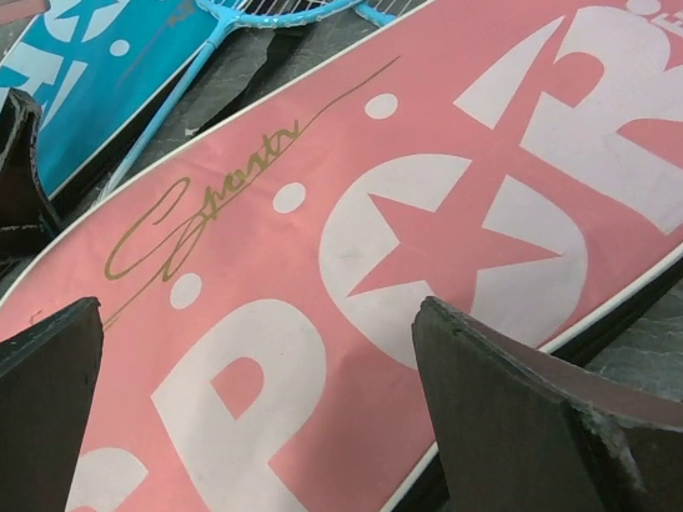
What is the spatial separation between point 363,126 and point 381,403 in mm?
133

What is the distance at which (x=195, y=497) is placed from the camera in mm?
196

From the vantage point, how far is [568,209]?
0.212 meters

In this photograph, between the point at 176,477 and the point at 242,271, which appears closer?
the point at 176,477

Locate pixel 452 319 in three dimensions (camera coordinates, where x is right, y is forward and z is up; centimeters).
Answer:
(2.5, 12.8, -1.4)

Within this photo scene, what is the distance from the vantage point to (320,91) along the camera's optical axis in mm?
285

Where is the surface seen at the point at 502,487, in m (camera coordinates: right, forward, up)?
(0.028, 0.100, -0.040)

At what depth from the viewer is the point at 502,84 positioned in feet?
0.823

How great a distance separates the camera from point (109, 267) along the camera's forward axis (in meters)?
0.273

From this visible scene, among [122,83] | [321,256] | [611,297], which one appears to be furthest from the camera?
[122,83]

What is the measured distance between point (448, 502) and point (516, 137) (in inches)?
5.95

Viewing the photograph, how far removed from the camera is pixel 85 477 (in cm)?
21.4

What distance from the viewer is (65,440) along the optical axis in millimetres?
113

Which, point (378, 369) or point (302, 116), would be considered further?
point (302, 116)

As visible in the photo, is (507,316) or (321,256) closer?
(507,316)

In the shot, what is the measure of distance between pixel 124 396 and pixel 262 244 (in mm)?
92

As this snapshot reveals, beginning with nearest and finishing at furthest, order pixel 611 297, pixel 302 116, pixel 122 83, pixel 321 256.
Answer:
pixel 611 297 < pixel 321 256 < pixel 302 116 < pixel 122 83

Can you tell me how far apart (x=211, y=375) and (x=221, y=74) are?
0.238 meters

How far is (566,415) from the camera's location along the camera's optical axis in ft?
0.263

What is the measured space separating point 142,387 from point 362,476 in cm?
10.5

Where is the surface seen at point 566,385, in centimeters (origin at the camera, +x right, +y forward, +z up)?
(3.5, 9.2, -2.1)

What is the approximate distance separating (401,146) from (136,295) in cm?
14.6

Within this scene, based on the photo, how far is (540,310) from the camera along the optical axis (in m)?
0.194
